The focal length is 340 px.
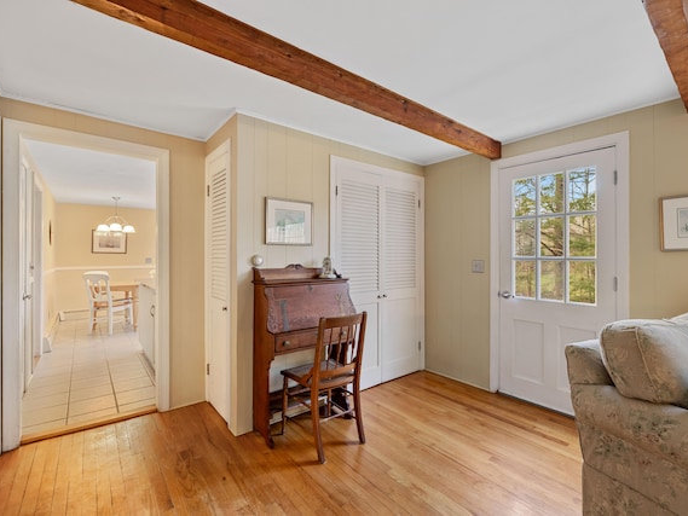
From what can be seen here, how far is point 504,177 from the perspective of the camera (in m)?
3.03

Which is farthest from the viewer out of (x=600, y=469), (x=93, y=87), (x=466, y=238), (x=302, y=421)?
(x=466, y=238)

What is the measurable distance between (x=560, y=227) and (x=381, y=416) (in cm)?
205

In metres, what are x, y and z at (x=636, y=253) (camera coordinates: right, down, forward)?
(2.00, -0.03, 2.31)

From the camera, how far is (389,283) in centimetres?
338

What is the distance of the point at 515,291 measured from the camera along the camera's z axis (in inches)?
117

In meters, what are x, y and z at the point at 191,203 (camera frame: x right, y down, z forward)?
(-1.27, -0.45, 2.90)

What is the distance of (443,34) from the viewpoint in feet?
5.21

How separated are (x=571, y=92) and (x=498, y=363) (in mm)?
2208

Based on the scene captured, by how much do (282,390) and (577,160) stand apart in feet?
9.30

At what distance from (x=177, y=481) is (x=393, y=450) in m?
1.27

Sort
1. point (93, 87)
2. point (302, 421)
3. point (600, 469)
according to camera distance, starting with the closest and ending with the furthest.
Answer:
point (600, 469) → point (93, 87) → point (302, 421)

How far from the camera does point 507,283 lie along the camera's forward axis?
9.87 ft

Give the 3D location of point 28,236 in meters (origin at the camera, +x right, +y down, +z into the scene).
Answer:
(-2.96, -0.20, 3.30)

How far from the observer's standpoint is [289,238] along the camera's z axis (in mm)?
2651

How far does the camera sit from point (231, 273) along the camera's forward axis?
245 cm

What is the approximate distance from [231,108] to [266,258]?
3.49ft

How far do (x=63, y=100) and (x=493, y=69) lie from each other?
8.86ft

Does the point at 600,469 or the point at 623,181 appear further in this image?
the point at 623,181

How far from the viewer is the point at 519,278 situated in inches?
116

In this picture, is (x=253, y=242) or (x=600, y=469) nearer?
(x=600, y=469)

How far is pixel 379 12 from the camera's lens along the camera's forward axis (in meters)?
1.45

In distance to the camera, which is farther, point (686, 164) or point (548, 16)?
point (686, 164)
